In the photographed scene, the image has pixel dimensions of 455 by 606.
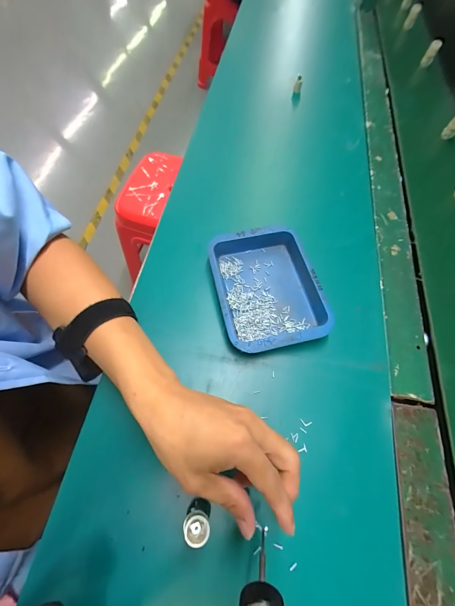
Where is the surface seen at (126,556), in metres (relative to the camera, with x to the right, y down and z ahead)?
(-0.085, 0.216, 0.231)

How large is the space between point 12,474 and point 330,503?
30.2 cm

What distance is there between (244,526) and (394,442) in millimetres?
173

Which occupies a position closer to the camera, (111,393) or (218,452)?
(218,452)

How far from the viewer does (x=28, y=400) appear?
0.890 feet

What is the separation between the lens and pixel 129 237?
0.78 metres

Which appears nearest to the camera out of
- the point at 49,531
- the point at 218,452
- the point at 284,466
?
the point at 218,452

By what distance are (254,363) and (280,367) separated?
1.12 inches

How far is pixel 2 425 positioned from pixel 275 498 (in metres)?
0.25

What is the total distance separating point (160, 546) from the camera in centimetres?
23.8

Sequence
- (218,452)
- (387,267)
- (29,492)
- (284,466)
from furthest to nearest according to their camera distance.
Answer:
(387,267)
(29,492)
(284,466)
(218,452)

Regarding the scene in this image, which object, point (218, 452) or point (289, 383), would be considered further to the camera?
point (289, 383)

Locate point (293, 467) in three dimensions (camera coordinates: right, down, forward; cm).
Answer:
(5.1, 12.7, 20.7)

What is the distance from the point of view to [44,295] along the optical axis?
0.829ft

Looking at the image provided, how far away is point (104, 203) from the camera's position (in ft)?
4.18

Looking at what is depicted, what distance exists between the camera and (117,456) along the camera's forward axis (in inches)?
10.61

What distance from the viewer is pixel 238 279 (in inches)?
13.47

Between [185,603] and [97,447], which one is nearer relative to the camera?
[185,603]

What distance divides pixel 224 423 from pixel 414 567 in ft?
0.70

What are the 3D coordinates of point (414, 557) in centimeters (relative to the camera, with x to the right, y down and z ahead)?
(16.1, 21.9, 22.9)

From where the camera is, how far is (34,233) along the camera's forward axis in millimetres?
243

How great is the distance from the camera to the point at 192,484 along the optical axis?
0.19m

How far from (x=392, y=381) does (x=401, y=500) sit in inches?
4.25
